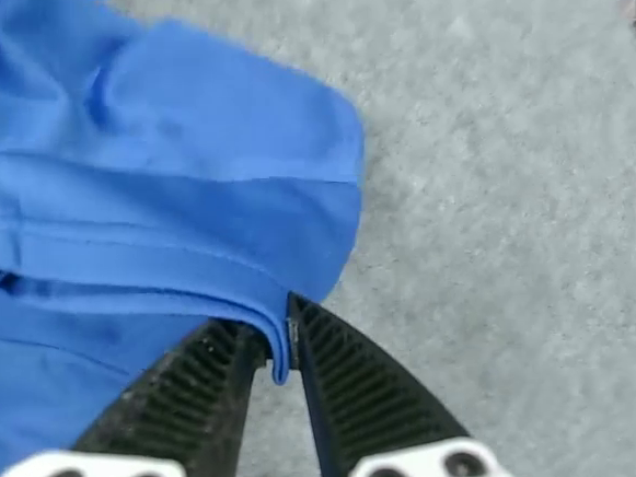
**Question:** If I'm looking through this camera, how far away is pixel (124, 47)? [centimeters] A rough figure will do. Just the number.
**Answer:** 21

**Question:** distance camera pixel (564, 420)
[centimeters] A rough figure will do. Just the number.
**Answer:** 34

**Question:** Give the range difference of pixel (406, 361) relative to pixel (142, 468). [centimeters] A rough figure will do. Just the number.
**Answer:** 22

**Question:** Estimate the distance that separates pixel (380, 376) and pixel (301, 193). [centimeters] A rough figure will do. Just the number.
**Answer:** 14

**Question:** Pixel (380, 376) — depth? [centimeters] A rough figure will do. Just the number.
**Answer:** 10

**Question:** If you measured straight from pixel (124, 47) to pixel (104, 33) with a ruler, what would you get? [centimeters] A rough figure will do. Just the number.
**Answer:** 1

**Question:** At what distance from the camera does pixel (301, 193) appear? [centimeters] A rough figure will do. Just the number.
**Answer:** 23

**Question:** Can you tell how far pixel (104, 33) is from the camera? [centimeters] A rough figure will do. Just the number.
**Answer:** 20

